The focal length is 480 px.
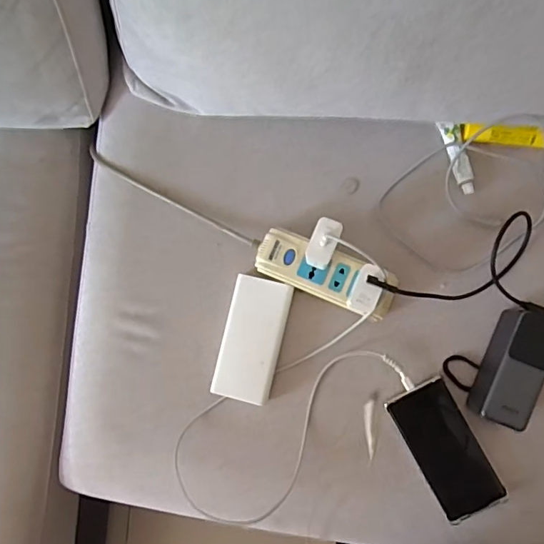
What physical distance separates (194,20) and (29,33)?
20.1 cm

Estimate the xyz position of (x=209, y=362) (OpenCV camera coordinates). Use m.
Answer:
(-0.080, 0.116, 0.613)

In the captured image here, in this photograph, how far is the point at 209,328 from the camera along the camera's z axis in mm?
619

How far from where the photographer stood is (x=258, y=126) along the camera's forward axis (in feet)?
2.054

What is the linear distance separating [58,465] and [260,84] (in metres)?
0.573

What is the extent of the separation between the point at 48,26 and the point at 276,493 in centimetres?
61.2

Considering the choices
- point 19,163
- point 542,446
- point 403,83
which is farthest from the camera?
point 19,163

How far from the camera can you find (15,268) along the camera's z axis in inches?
25.48

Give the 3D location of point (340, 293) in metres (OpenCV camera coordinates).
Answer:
(0.082, 0.026, 0.573)

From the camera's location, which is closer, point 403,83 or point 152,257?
point 403,83

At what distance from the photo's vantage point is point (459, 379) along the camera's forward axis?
1.901ft

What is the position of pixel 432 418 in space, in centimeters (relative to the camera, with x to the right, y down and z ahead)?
(25.1, 22.9, 74.6)

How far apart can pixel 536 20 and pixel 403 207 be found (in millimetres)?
226

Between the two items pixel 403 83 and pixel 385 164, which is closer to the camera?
pixel 403 83

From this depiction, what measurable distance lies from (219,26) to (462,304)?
416 mm

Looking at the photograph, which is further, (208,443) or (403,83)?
(208,443)

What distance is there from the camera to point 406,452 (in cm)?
57.8

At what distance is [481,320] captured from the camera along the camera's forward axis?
58.5cm

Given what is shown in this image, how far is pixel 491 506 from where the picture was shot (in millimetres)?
568

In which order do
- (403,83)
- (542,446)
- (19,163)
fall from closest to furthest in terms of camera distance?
(403,83)
(542,446)
(19,163)

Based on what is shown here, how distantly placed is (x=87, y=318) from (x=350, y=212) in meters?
0.378

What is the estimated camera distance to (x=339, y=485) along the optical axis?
23.25 inches

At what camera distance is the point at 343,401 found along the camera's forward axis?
1.960 ft
